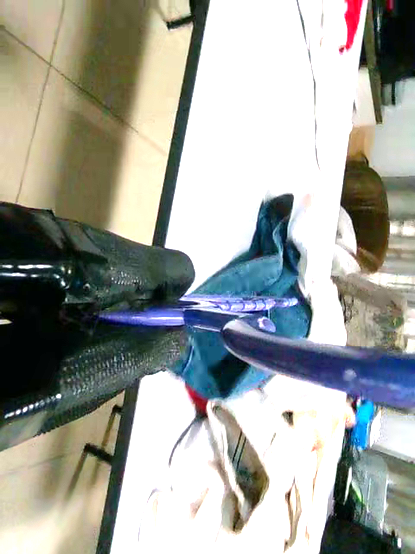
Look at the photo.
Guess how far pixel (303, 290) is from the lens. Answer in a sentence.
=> The depth is 40.5 centimeters.
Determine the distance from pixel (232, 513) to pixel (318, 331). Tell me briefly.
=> 19.8 centimeters or so.
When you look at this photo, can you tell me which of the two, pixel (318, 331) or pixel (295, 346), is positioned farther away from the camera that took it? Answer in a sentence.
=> It would be pixel (318, 331).
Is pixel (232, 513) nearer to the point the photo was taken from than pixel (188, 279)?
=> No.
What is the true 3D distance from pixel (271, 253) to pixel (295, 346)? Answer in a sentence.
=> My estimate is 35.5 centimeters.
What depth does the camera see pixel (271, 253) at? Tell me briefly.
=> Looks like 40.0 centimeters.
